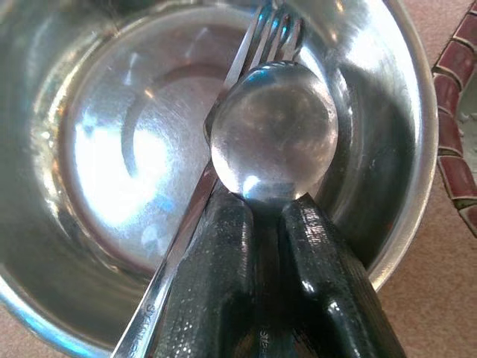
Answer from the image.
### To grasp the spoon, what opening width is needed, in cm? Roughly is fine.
3cm

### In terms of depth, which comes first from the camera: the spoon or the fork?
the spoon

